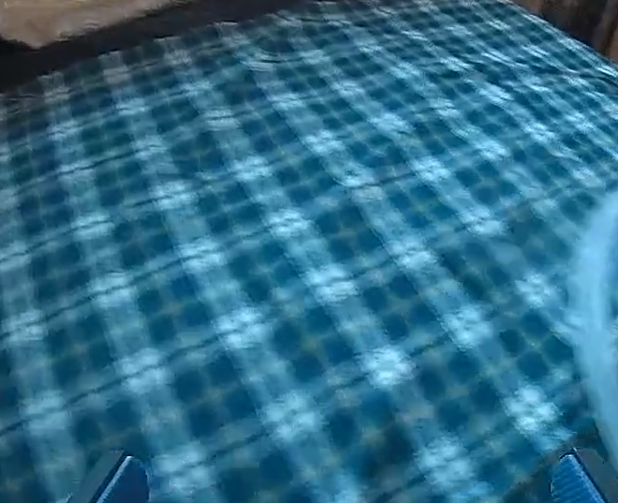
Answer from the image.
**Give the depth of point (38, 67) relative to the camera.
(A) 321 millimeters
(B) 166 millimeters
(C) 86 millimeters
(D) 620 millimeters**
(A)

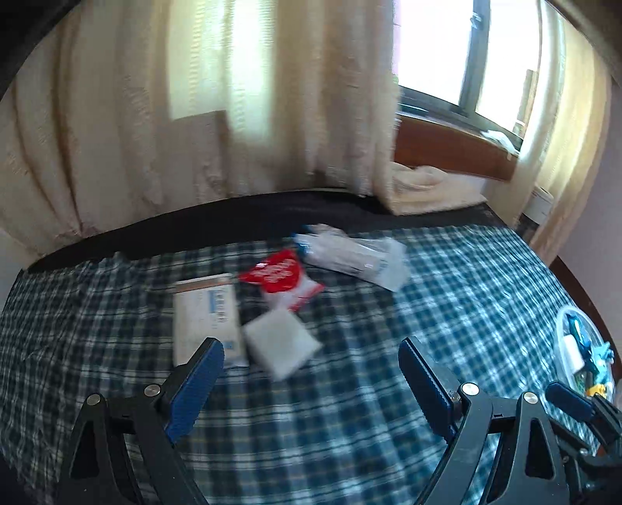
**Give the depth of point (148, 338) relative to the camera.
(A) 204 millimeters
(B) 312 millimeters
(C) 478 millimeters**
(A)

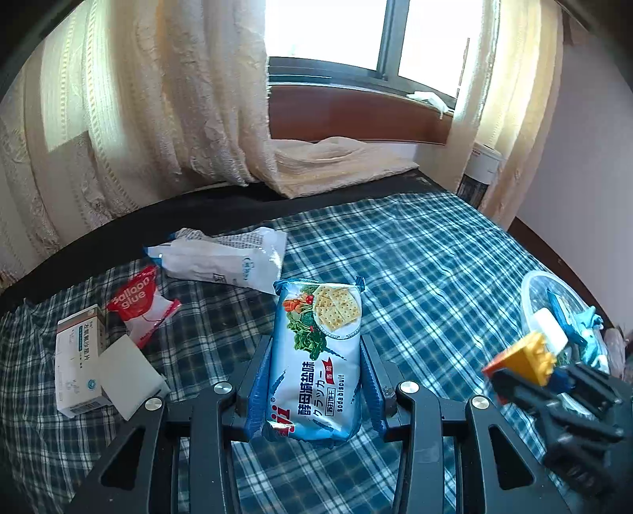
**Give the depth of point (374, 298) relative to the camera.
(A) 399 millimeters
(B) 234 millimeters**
(B)

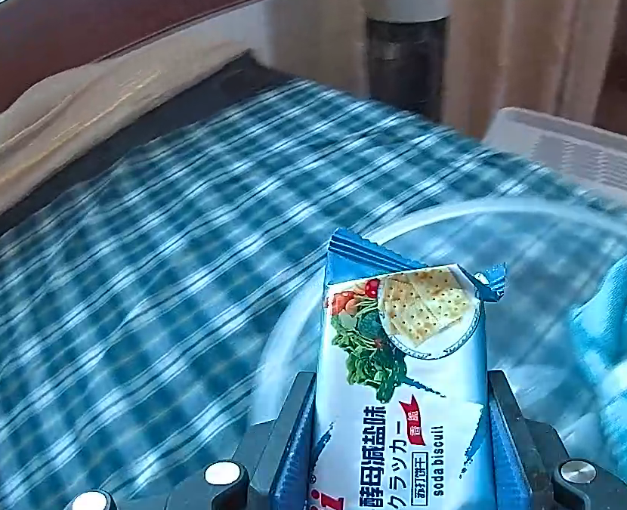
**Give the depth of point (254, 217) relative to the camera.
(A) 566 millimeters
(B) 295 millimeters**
(B)

